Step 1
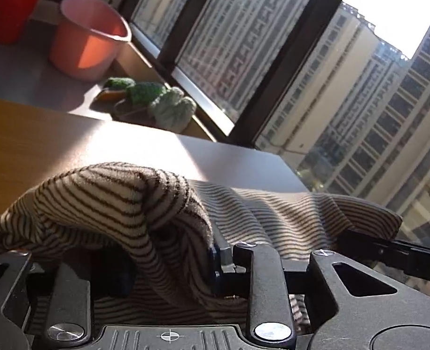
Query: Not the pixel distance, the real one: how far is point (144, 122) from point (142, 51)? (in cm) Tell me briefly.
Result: Somewhere around 52 cm.
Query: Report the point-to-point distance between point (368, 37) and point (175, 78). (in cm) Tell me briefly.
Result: Somewhere around 95 cm.
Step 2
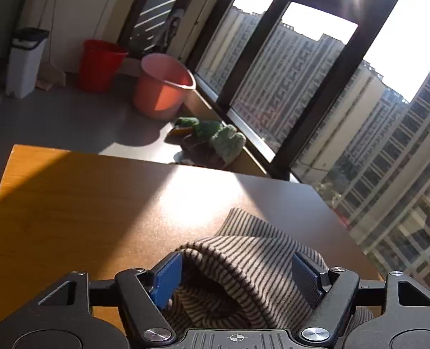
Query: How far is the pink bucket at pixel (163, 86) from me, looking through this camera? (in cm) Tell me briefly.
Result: Roughly 161 cm from the viewpoint.
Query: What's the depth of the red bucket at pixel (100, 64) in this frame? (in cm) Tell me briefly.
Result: I'd say 156 cm.
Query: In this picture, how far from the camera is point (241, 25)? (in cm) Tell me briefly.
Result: It's 178 cm away.
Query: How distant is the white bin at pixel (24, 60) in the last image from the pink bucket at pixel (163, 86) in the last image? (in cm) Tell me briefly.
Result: ~89 cm
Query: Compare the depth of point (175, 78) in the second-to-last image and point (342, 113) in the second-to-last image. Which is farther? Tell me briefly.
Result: Point (175, 78) in the second-to-last image.
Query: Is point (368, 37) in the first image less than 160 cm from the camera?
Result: yep
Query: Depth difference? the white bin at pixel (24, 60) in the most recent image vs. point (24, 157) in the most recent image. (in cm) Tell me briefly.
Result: Something like 82 cm.
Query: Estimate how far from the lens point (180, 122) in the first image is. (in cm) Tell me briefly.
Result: Estimated at 144 cm.
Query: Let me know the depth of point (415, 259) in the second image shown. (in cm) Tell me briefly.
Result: 82 cm, roughly.
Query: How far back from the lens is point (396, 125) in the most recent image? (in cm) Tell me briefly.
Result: Its depth is about 92 cm.
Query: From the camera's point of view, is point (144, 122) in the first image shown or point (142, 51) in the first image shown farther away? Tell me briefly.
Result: Point (142, 51) in the first image shown is the more distant one.
